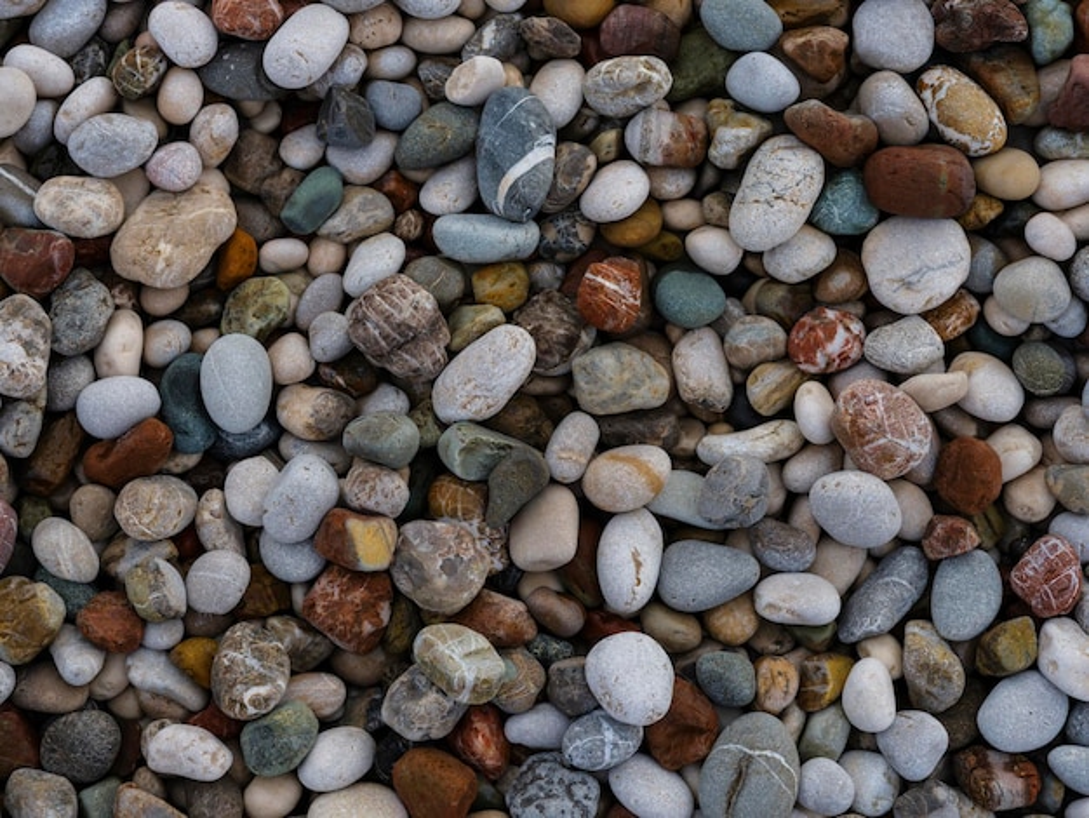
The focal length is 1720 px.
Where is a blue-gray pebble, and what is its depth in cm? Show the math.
Location: (515, 154)
Endpoints: (514, 220), (515, 87)
Size in pixels = √((515 - 514)² + (220 - 87)²) = 133 px
Physical size ≈ 4.8 cm
Distance = focal length × physical size / size in pixels = 1720 × 4.8 / 133 = 62.1 cm
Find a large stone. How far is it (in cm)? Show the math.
Location: (173, 235)
Endpoints: (117, 270), (230, 201)
Size in pixels = √((230 - 117)² + (270 - 201)²) = 132 px
Physical size ≈ 4.8 cm
Distance = focal length × physical size / size in pixels = 1720 × 4.8 / 132 = 62.5 cm
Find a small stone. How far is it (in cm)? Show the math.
Location: (249, 672)
Endpoints: (244, 719), (254, 623)
Size in pixels = √((254 - 244)² + (719 - 623)²) = 97 px
Physical size ≈ 3.3 cm
Distance = focal length × physical size / size in pixels = 1720 × 3.3 / 97 = 58.5 cm
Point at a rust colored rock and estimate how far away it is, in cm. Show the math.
Location: (921, 181)
Endpoints: (863, 176), (975, 187)
Size in pixels = √((975 - 863)² + (187 - 176)²) = 113 px
Physical size ≈ 4.0 cm
Distance = focal length × physical size / size in pixels = 1720 × 4.0 / 113 = 60.9 cm
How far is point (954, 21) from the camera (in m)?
0.625
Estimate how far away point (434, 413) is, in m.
0.631
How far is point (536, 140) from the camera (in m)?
0.624
